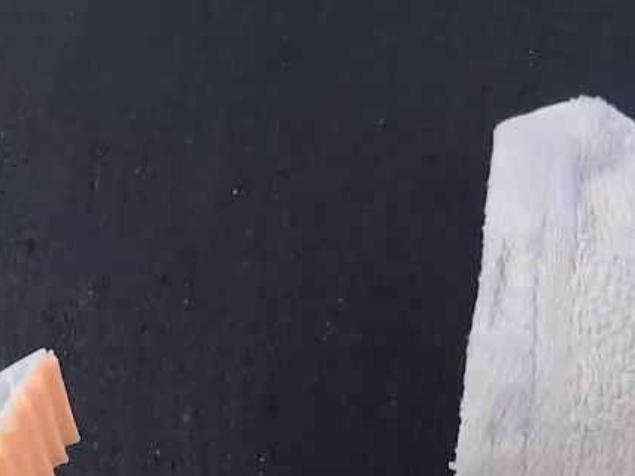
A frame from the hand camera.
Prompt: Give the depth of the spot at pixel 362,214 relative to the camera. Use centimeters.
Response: 17.8 centimeters from the camera.

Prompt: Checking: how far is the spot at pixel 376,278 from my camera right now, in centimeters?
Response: It's about 17.3 centimeters away.

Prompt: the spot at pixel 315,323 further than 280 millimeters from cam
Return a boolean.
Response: false

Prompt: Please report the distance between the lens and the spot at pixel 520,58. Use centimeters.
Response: 19.8 centimeters from the camera.

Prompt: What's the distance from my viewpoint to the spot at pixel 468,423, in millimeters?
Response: 163 millimeters.

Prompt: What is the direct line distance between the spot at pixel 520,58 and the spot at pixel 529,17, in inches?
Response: They're about 0.6 inches apart.

